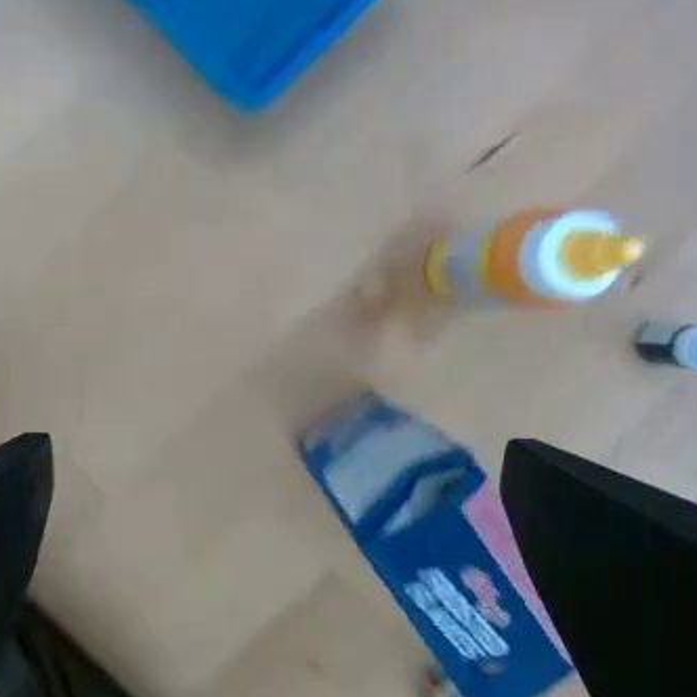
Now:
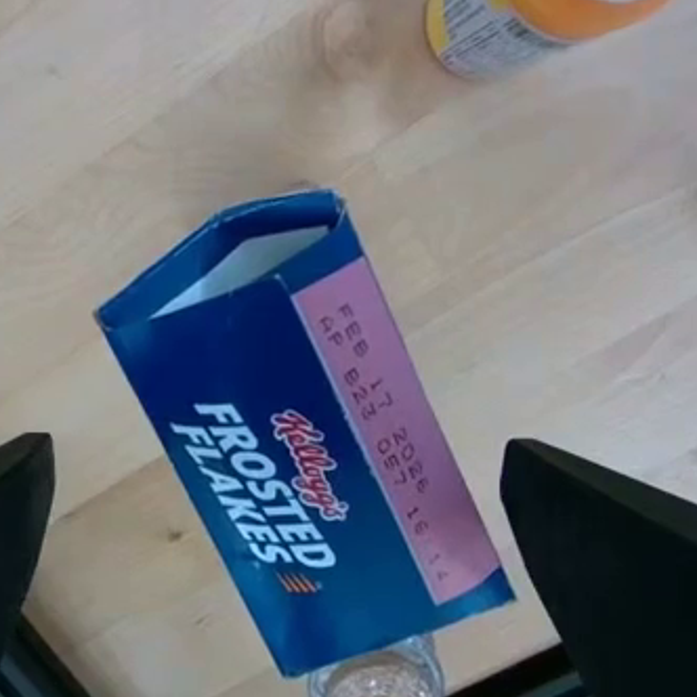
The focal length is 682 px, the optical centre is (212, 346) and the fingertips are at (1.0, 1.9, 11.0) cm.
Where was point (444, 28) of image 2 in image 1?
[443, 286]
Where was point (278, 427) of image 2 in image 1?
[464, 577]
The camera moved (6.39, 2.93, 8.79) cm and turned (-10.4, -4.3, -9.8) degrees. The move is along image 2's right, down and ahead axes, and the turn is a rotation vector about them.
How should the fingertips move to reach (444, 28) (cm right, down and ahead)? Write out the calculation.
Same point in image 1: (443, 286)
Lens distortion: small
Without the rotation = (443, 286) rotated by (10.4, 4.3, 9.8) degrees = (527, 202)
Parallax in y = 202 - 28 = 174 px
Pixels from centre = 202 - 346 = -144 px
Depth = (focal length · move down - pixels from centre · move ahead) / parallax = (682 · 2.93 - (-144) · 8.79) / 174 = (1998.26 - (-1265.76)) / 174 = 3264.02 / 174 = 18.8 cm
Right of the camera ≈ 6.5 cm
Down from the camera ≈ -8.9 cm
From the fingertips = (right, down, depth) - fingertips = (6.5, -8.9, 18.8) - (1.0, 1.9, 11.0) = (5.5, -10.8, 7.8) cm
Would closing now pinch that exact spot? no
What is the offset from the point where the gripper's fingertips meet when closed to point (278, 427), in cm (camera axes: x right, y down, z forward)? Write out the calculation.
Same point in image 1: (464, 577)
Lens distortion: small
Without the rotation = (464, 577) rotated by (10.4, 4.3, 9.8) degrees = (477, 493)
Parallax in x = 477 - 278 = 199 px
Pixels from centre = 477 - 212 = 265 px
Depth = (focal length · move right - pixels from centre · move ahead) / parallax = (682 · 6.39 - 265 · 8.79) / 199 = (4357.98 - 2329.35) / 199 = 2028.63 / 199 = 10.2 cm
Right of the camera = (x - centre x) · depth / focal length = (278 - 212) · 10.2 / 682 = 1.0 cm
Down from the camera = (y - centre y) · depth / focal length = (427 - 346) · 10.2 / 682 = 1.2 cm
From the fingertips = (right, down, depth) - fingertips = (1.0, 1.2, 10.2) - (1.0, 1.9, 11.0) = (0.0, -0.7, -0.8) cm
Would closing now pinch that exact spot? yes
